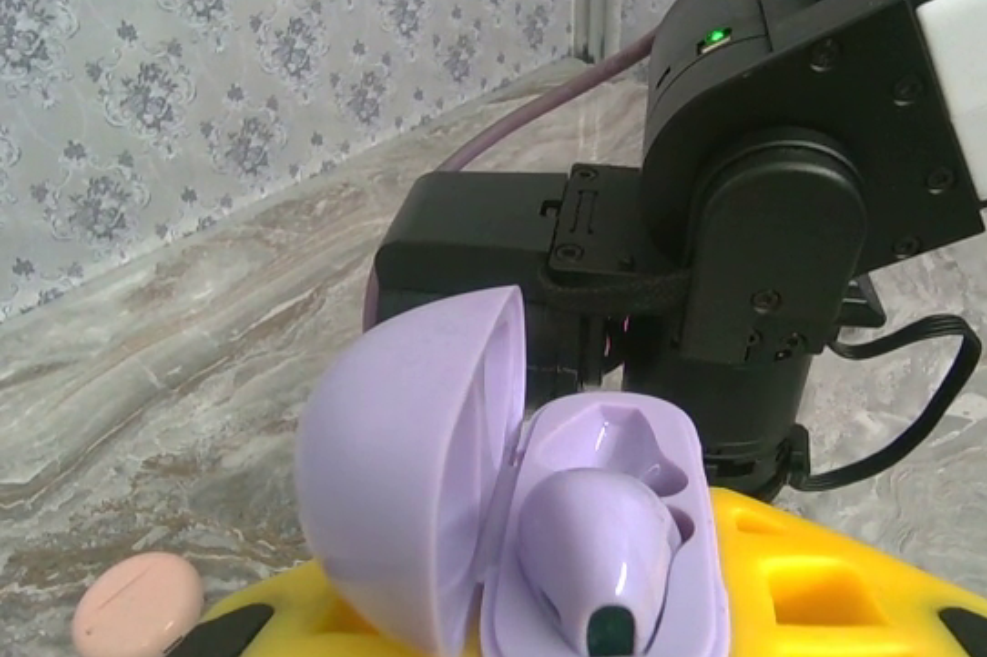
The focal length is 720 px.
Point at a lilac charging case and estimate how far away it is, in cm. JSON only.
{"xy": [405, 474], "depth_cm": 5.4}
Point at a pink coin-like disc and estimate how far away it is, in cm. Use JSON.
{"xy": [137, 612], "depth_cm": 30.8}
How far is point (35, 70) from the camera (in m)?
0.438
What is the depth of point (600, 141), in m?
0.664
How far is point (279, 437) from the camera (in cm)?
39.6
